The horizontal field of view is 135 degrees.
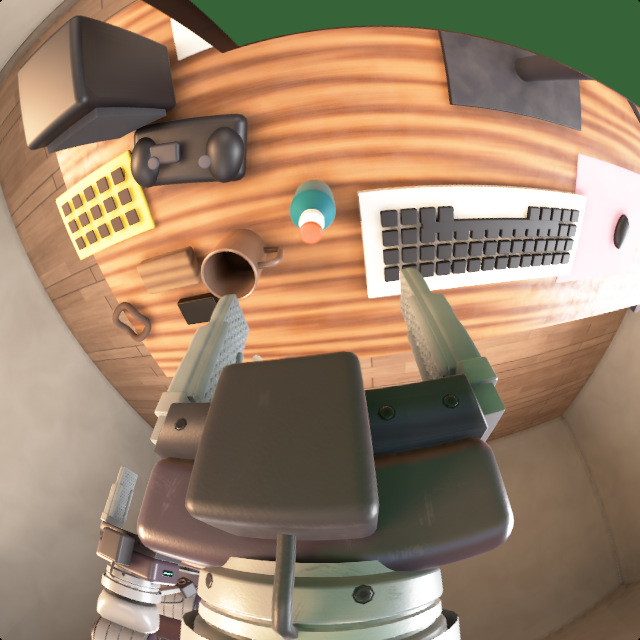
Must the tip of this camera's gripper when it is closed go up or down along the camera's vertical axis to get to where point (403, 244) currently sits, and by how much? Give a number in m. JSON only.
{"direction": "up", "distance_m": 0.115}

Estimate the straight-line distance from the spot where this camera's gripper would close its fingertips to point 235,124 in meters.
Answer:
0.325

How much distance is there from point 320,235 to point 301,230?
2.0 centimetres

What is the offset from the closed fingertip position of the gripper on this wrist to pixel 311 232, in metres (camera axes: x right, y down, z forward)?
(-0.008, -0.076, 0.104)

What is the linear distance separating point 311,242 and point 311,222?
2.1 centimetres

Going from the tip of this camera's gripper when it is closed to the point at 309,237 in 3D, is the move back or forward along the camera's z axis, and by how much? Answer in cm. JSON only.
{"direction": "forward", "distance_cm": 10.7}

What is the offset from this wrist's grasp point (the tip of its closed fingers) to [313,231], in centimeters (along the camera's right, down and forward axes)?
(-0.6, -7.7, 10.3)

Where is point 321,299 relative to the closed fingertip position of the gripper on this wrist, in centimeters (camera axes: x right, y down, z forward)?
(0.3, -2.9, 37.1)

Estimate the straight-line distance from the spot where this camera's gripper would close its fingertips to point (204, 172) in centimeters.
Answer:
33.0

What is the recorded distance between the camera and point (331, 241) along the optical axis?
1.494ft

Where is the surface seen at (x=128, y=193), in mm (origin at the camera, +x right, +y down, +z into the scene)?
(-344, -227, 366)

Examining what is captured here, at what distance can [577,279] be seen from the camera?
0.477 metres

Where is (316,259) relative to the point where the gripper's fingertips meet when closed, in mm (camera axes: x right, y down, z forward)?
(-6, -97, 319)

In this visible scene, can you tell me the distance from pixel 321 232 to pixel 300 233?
2.1 cm

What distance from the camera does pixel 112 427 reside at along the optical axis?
1.848 meters

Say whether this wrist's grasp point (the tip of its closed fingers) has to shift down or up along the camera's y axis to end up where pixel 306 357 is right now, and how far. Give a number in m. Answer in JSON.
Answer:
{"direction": "down", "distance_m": 0.019}

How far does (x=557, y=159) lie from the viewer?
1.046 ft

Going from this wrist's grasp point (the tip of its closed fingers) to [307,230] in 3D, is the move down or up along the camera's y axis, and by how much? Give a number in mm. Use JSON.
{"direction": "up", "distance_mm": 78}

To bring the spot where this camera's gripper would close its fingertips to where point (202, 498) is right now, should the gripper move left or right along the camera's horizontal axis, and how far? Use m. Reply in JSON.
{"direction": "left", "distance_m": 0.018}

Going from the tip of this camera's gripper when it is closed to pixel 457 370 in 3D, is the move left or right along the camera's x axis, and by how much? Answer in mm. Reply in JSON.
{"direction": "right", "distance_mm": 48}
